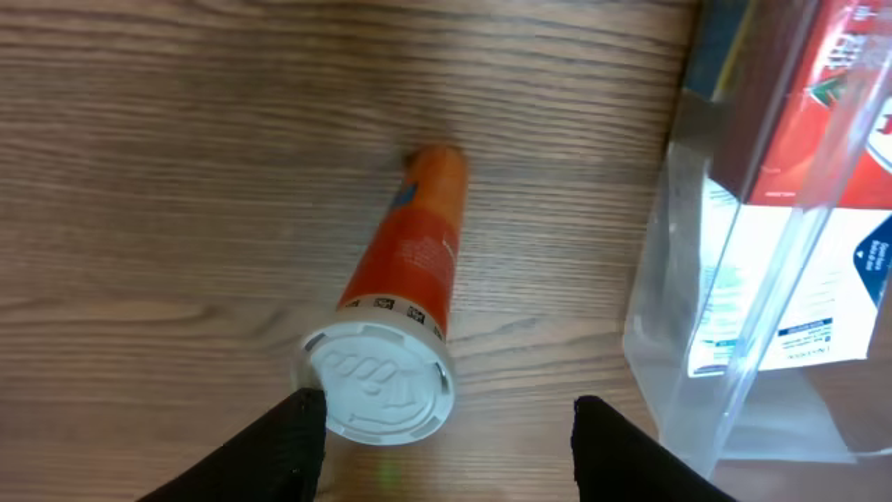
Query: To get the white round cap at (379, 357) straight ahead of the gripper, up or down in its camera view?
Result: Up, in its own frame.
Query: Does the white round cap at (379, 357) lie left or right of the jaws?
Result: The answer is left.
